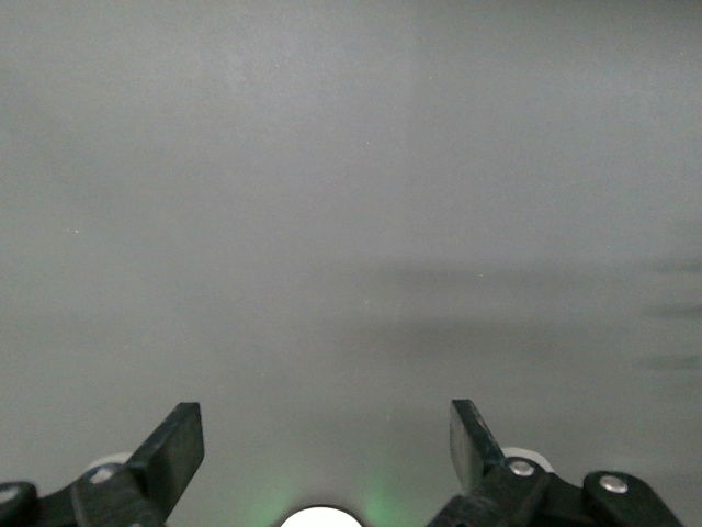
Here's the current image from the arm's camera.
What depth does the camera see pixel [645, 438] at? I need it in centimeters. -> Approx. 63.7 cm
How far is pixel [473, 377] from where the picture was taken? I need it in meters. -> Approx. 0.608 m
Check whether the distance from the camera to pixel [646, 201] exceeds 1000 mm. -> No
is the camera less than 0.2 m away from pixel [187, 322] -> No
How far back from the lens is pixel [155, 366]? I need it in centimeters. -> Approx. 60.1 cm
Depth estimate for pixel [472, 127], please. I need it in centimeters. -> Approx. 51.9 cm
